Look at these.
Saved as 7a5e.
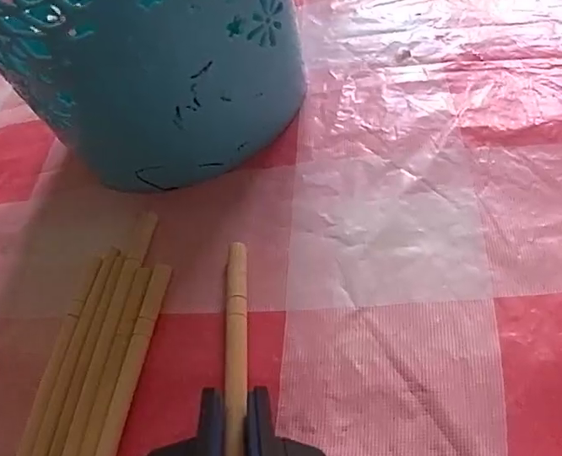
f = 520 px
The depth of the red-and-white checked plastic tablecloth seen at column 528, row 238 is 13.7 cm.
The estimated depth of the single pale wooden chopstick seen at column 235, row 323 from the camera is 14.0 cm.
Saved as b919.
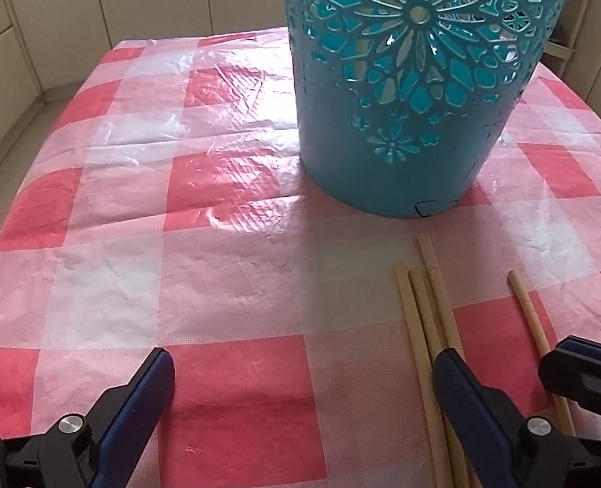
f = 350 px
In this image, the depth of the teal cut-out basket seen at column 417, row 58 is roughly 9.5 cm.
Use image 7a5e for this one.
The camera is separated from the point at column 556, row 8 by 19.8 cm.
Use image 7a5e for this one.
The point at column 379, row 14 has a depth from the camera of 21.9 cm.
